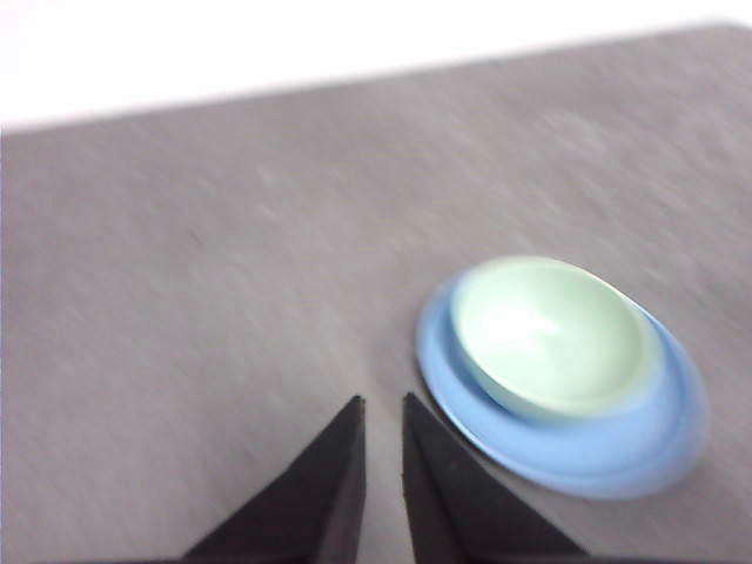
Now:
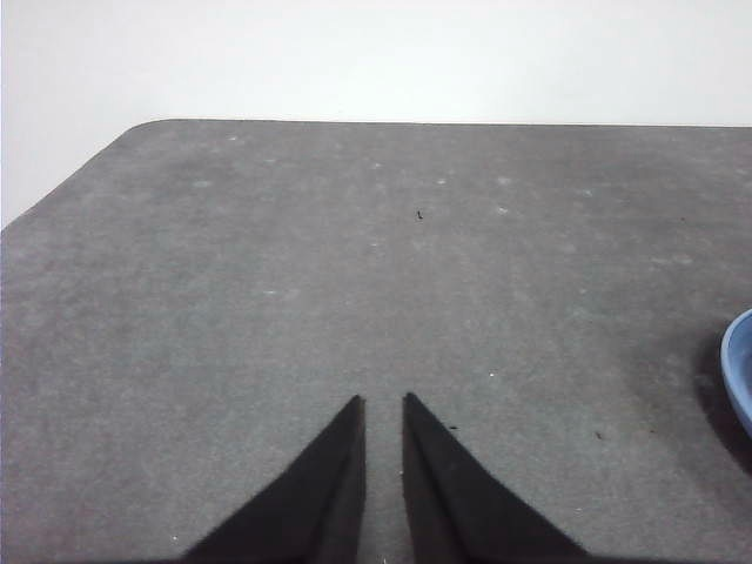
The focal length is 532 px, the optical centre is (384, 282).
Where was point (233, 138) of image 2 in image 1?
out of view
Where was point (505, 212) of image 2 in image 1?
[270, 212]
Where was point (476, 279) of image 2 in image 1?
[251, 299]
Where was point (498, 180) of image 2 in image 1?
[260, 173]
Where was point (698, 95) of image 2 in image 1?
[424, 42]
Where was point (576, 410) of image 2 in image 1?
[332, 406]
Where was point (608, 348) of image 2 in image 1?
[354, 342]
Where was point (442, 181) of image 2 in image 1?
[211, 187]
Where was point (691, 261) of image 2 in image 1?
[415, 236]
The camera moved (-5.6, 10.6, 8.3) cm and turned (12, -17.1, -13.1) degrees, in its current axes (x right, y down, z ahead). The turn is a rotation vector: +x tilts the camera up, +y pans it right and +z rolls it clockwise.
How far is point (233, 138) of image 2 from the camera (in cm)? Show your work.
In image 1: out of view, so can't triangulate
Depth: about 64.7 cm
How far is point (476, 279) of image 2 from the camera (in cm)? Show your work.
In image 1: (251, 299)
Lens distortion: small
Corrected for the turn = (251, 299) rotated by (-12, 17.1, 13.1) degrees = (397, 398)
Disparity in y = 398 - 279 = 119 px
Pixels from centre = 398 - 282 = 116 px
Depth = (focal length * move down - pixels from centre * move ahead) / disparity = (532 * 10.6 - 116 * 8.3) / 119 = (5639.2 - 962.8) / 119 = 4676.4 / 119 = 39.3 cm
